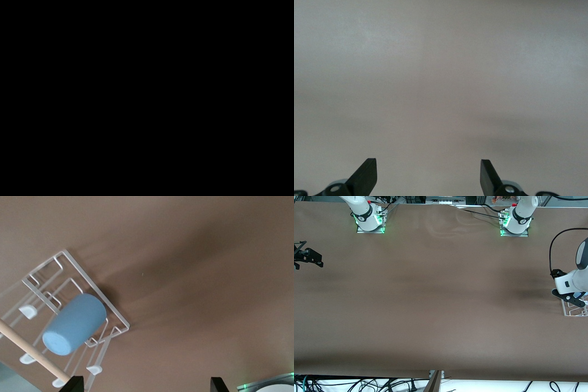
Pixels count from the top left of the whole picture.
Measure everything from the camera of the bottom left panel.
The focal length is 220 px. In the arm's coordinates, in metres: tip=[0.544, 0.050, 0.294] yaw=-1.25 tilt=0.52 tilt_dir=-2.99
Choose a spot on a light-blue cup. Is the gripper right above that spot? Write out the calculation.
Light-blue cup: pixel (74, 325)
Where the gripper would land: (169, 246)
Offset right in the picture: about -0.160 m
Offset up in the picture: about -0.101 m
Picture right, in the arm's axes = (cos(yaw), sin(yaw)) = (cos(-1.25), sin(-1.25)) = (0.315, -0.949)
Picture up, in the arm's axes = (-sin(yaw), cos(yaw)) = (0.949, 0.315)
Move = offset right * picture right + offset up * picture up = -0.160 * (0.315, -0.949) + (-0.101) * (0.949, 0.315) = (-0.146, 0.120) m
Target = tip + move = (0.544, 0.050) + (-0.146, 0.120) = (0.398, 0.170) m
Distance to move = sqrt((-0.146)^2 + 0.120^2) = 0.189 m
Lined up (within 0.02 m)? 0.189 >= 0.02, so no
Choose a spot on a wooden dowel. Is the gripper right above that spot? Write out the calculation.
Wooden dowel: pixel (24, 344)
Where the gripper would land: (169, 246)
Offset right in the picture: about -0.223 m
Offset up in the picture: about -0.103 m
Picture right, in the arm's axes = (cos(yaw), sin(yaw)) = (cos(-1.25), sin(-1.25)) = (0.315, -0.949)
Picture up, in the arm's axes = (-sin(yaw), cos(yaw)) = (0.949, 0.315)
Move = offset right * picture right + offset up * picture up = -0.223 * (0.315, -0.949) + (-0.103) * (0.949, 0.315) = (-0.168, 0.179) m
Target = tip + move = (0.544, 0.050) + (-0.168, 0.179) = (0.376, 0.229) m
Distance to move = sqrt((-0.168)^2 + 0.179^2) = 0.245 m
Lined up (within 0.02 m)? 0.245 >= 0.02, so no
